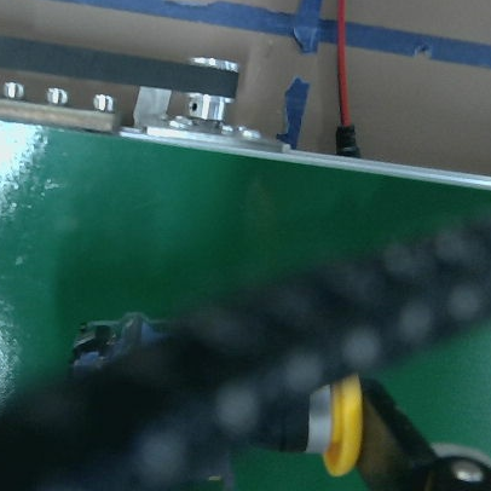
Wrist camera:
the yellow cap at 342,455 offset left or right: 3.3 cm to the right
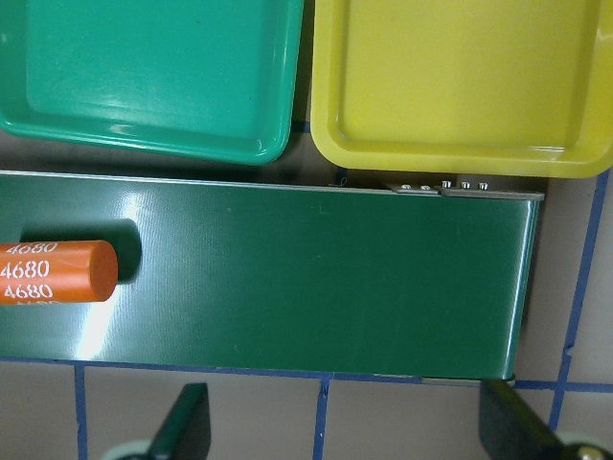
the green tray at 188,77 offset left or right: 11.7 cm to the left
